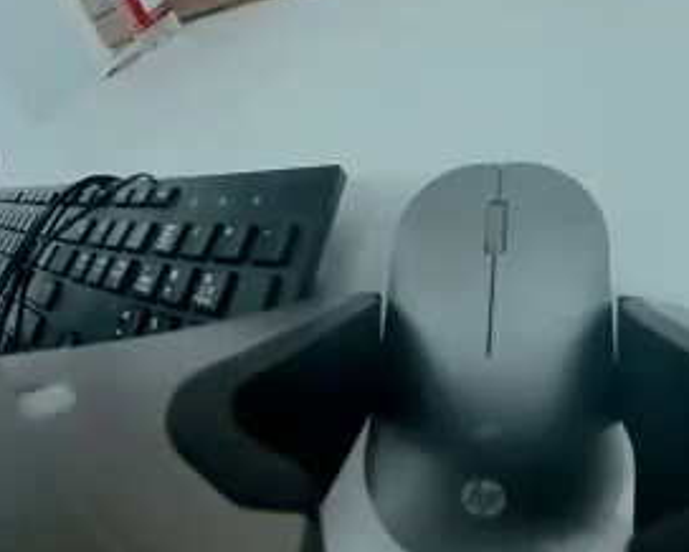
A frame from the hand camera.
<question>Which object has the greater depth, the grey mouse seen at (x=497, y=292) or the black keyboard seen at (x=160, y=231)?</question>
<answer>black keyboard</answer>
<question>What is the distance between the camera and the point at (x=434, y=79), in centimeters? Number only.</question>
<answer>20</answer>
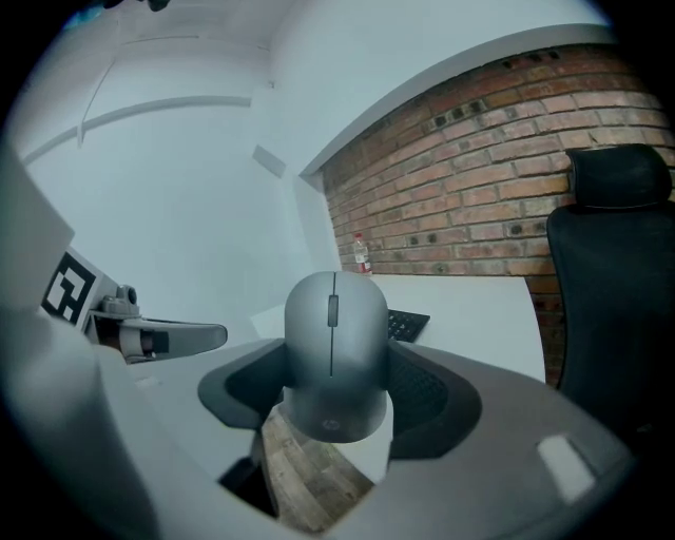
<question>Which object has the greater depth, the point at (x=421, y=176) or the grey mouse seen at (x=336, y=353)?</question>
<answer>point at (x=421, y=176)</answer>
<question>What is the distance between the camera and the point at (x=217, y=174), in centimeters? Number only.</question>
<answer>70</answer>
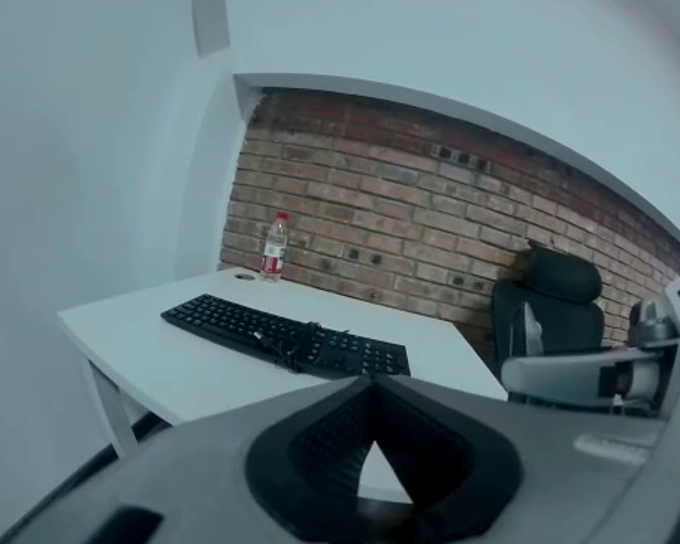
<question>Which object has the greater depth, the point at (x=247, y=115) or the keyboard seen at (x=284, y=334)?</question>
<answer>point at (x=247, y=115)</answer>
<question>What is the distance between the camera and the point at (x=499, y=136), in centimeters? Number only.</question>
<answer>61</answer>
